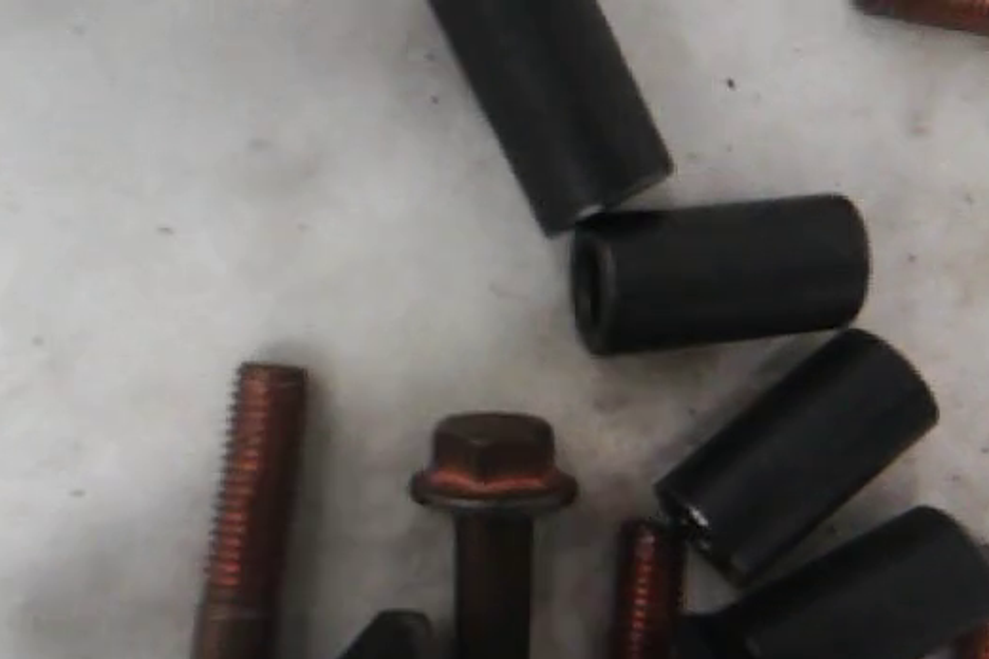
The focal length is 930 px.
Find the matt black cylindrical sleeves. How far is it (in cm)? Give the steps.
Pixel: (720, 274)
Opposite edges: (570, 285), (869, 264)
Apparent size = sqrt((869 - 570)^2 + (285 - 264)^2) = 300 px
True size: about 3.4 cm
Depth = focal length * true size / apparent size = 930 * 3.4 / 300 = 10.5 cm
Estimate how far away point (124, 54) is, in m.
0.104
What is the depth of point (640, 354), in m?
0.107
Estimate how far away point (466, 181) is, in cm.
11.3
